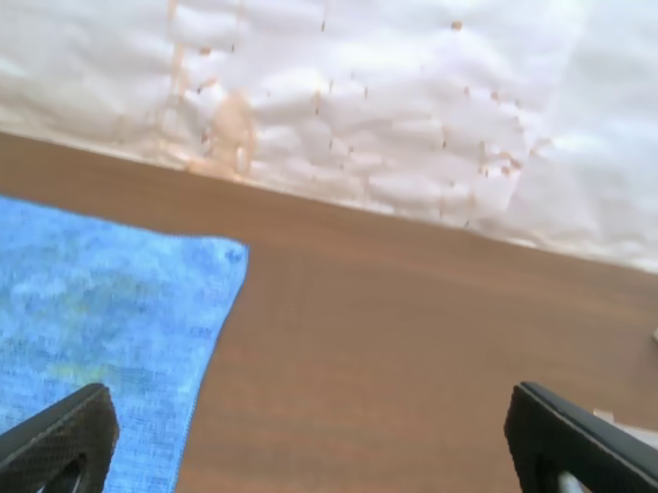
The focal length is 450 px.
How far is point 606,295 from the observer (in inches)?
22.76

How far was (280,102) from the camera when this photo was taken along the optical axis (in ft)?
1.876

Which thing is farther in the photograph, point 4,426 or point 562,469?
point 4,426

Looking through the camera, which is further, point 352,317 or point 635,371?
point 635,371

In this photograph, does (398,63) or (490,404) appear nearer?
(490,404)

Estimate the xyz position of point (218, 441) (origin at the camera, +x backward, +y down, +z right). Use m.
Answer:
(-0.270, 0.121, -0.069)

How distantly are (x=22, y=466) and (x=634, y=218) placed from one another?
29.54 inches

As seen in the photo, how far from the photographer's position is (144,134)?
23.24 inches

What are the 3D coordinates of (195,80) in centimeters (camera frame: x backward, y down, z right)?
(-55.9, -21.4, -17.2)

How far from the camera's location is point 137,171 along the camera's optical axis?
574 mm

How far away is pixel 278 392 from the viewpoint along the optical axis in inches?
12.44

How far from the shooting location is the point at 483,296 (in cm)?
50.3

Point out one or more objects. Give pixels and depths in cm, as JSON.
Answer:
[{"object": "cloth", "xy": [22, 344], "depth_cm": 29.0}, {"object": "white crinkled wall", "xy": [421, 111], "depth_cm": 57.7}]

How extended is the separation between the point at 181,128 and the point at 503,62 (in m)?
0.416

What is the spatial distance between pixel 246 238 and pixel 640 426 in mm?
398

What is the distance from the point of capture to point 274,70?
1.820ft

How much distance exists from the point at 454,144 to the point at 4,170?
555mm

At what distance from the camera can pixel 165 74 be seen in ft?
1.822
